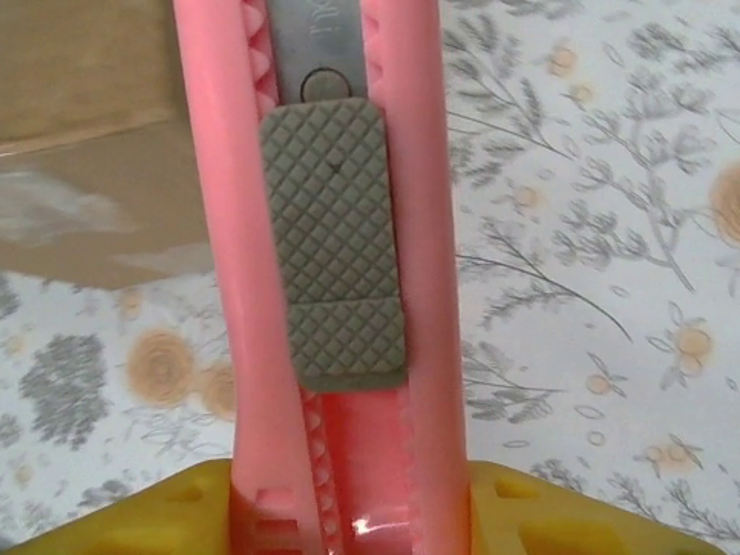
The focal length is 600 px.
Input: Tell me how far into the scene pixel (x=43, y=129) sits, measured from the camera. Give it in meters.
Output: 0.145
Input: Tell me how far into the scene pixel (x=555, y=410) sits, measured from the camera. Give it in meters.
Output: 0.267
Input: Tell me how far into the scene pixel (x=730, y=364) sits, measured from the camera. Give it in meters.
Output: 0.255
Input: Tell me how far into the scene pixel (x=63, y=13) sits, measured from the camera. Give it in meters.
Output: 0.149
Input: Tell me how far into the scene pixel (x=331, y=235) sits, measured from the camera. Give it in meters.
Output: 0.064
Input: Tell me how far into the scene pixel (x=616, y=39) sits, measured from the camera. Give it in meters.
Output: 0.282
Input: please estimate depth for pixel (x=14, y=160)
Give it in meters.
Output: 0.149
